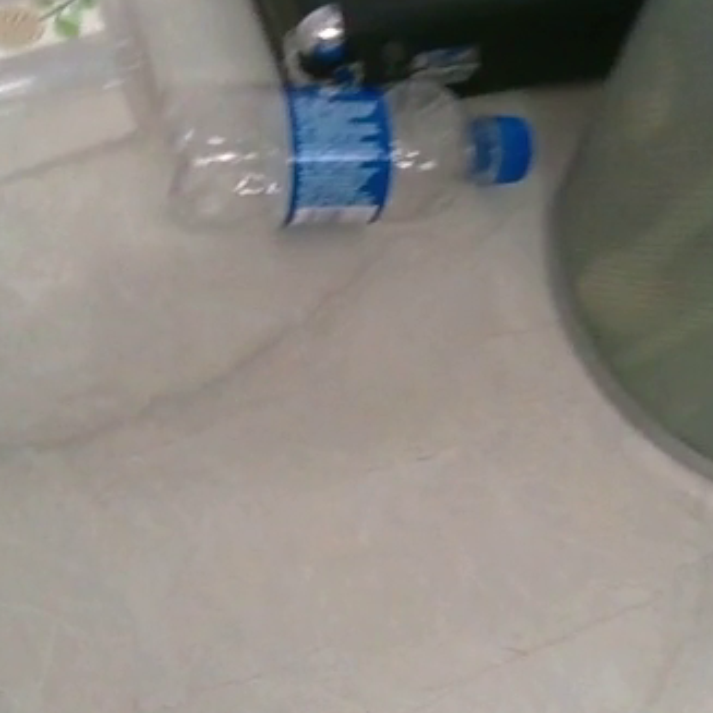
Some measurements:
what sideways move puts the gripper in line with the blue label located at 343,144 (inches)?

0.3 to the left

How far ahead of the fingertips, along the approach axis, is the blue label located at 343,144 (inches)? Leave out the unit.

10.3

